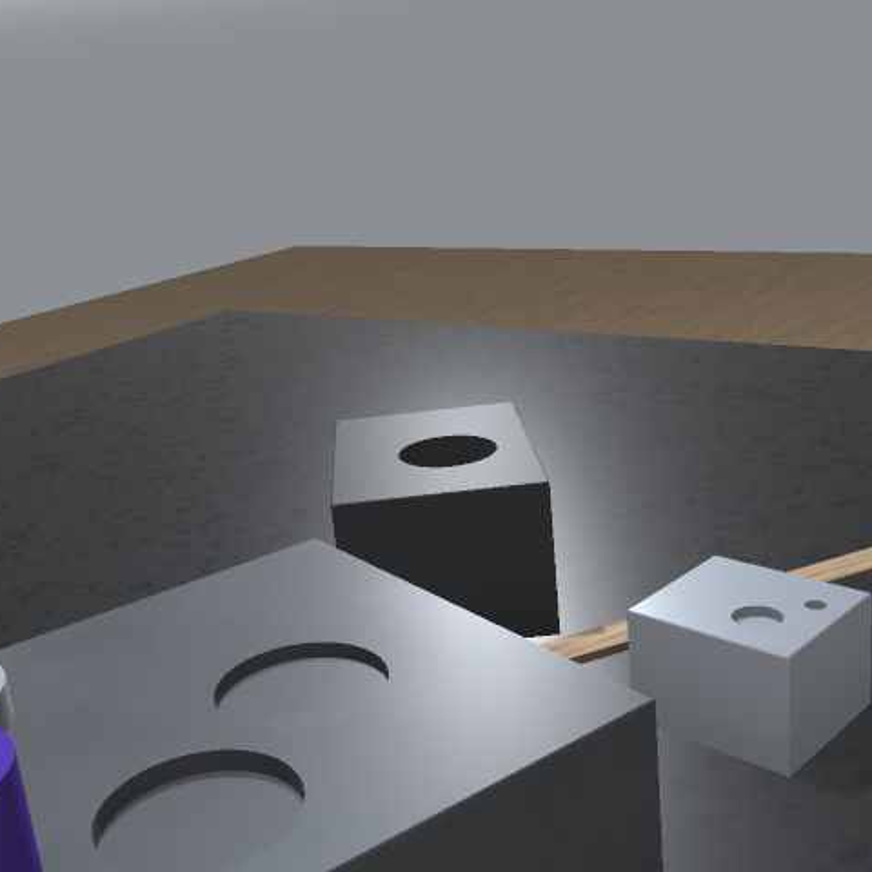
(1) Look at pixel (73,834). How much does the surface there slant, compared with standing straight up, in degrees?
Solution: Approximately 90 degrees
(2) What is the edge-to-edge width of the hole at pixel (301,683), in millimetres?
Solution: Approximately 51 millimetres
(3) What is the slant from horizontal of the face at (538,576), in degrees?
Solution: Approximately 90 degrees
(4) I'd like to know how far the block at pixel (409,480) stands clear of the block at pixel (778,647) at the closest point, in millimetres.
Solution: Approximately 62 millimetres
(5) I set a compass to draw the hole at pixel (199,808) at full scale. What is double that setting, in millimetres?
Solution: Approximately 52 millimetres
